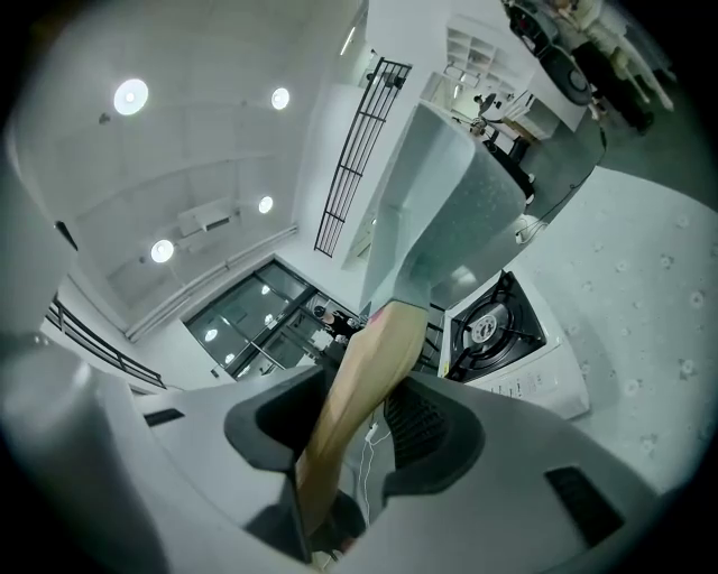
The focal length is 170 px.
Prompt: Find the distance between the surface at [330, 218] and the camera.
Response: about 5.46 m

Prompt: How far back from the lens is the surface at [385, 145]?
Response: about 3.40 m

Prompt: How far into the scene is the surface at [276, 144], counting from the camera?
Response: about 4.06 m

Prompt: The surface at [275, 325] — depth?
Response: about 4.44 m

